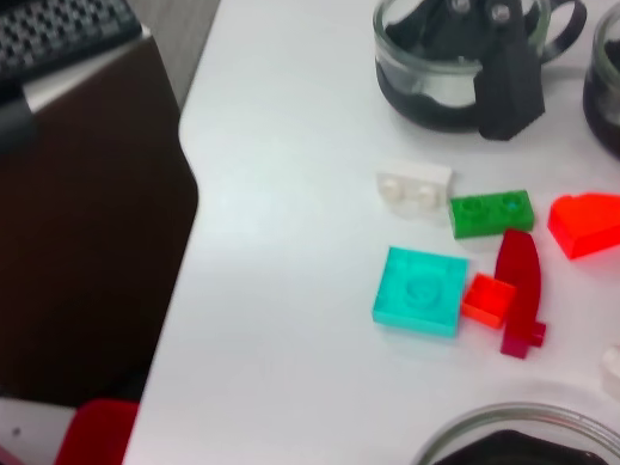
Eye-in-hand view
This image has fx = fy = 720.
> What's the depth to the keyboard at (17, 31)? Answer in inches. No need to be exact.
The depth is 29 inches.
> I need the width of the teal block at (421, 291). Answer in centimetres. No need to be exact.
It measures about 3 centimetres.
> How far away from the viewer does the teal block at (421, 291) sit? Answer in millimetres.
Somewhere near 282 millimetres.
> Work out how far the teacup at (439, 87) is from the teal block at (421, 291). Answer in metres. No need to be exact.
Best guess: 0.09 metres.
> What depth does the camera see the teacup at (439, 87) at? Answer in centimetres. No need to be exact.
Maybe 31 centimetres.
